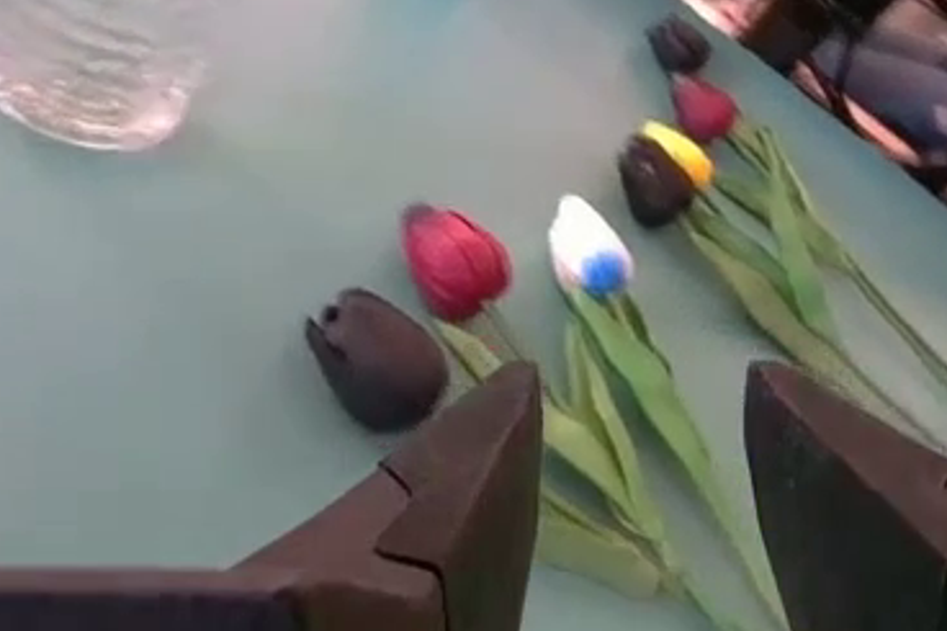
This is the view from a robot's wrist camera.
far object the white artificial tulip at (590, 256) vs the yellow tulip at (678, 145) - The yellow tulip.
the red tulip at (454, 253) grasp width - 3.2 cm.
width of the white artificial tulip at (590, 256) - 3.0 cm.
the red tulip at (454, 253) distance to camera - 29.8 cm.
true distance the black tulip at (379, 356) to the white artificial tulip at (590, 256) - 12.1 cm.
camera depth of the black tulip at (379, 356) - 24.7 cm.
